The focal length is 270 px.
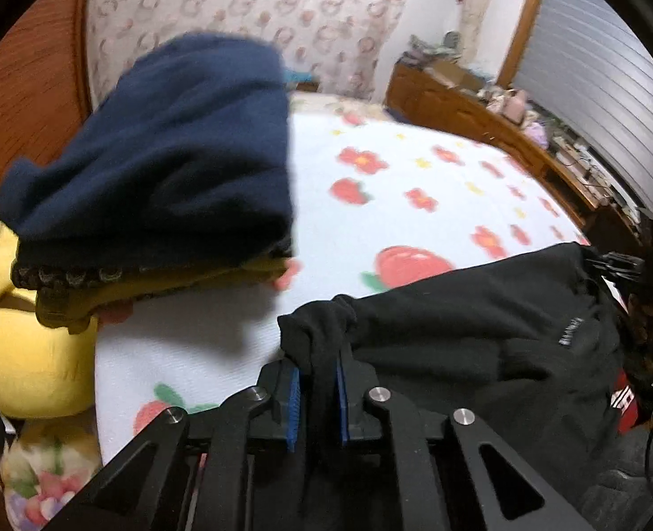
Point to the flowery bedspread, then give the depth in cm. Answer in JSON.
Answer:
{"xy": [414, 207], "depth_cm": 22.0}

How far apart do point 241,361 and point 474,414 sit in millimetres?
96

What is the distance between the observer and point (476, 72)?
1.440 m

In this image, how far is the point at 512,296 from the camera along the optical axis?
0.554ft

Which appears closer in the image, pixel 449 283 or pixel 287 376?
pixel 287 376

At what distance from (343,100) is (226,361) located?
149.9cm

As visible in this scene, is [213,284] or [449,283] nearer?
[213,284]

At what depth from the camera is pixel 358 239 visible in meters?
0.178

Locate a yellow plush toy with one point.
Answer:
[27,345]

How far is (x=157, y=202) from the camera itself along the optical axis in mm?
84

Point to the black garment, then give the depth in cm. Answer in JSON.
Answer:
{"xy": [480, 327], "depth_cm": 14.4}

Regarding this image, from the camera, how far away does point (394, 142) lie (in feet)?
1.038

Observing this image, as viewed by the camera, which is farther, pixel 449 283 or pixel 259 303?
pixel 449 283

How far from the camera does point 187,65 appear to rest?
119 mm

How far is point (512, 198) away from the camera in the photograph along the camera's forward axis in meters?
0.316

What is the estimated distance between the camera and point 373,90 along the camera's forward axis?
1907 millimetres

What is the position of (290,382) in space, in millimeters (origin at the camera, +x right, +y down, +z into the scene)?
(-12, 39, 86)

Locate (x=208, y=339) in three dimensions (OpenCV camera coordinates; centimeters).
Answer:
(-5.5, 3.4, 11.7)

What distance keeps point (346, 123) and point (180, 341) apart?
1.047 feet
